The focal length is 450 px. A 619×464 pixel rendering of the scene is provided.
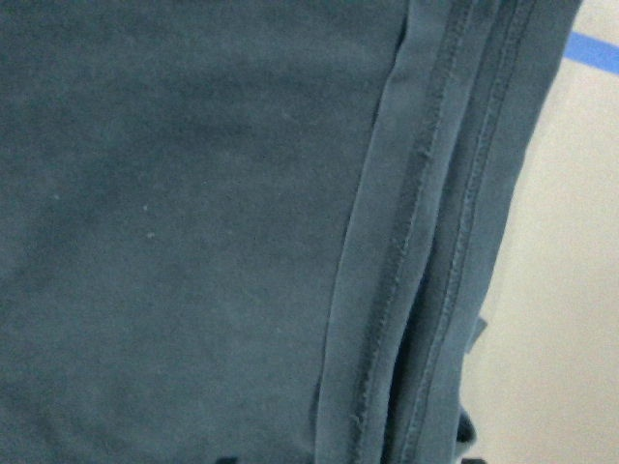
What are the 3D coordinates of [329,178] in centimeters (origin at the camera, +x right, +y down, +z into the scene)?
(0.7, -1.9, 16.1)

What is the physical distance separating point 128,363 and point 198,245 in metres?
0.053

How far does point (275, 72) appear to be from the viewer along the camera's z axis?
0.149m

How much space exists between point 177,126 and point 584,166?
0.159 meters

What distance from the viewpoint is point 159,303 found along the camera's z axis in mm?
164

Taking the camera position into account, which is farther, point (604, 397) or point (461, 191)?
point (604, 397)

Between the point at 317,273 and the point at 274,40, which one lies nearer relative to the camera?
the point at 274,40

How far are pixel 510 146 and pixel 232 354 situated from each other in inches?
5.10

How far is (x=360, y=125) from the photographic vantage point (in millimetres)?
158

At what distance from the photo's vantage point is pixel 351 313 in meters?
0.170

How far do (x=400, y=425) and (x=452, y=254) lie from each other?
69 millimetres

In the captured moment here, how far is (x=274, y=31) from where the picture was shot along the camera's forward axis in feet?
0.477

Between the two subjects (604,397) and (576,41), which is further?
(604,397)

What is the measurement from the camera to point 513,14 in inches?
5.98

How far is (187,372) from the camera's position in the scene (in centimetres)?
17.0

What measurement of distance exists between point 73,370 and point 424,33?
17.4cm

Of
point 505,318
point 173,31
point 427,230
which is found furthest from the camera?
point 505,318

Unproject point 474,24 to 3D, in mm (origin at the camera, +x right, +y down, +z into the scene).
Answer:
(56, -70, 152)

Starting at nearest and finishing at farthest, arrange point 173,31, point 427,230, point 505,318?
1. point 173,31
2. point 427,230
3. point 505,318

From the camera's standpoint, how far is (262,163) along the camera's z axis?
156 millimetres

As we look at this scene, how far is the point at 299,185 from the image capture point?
160mm

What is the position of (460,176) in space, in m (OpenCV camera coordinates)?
(0.055, -0.020, 0.164)

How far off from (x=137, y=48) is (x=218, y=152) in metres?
0.040
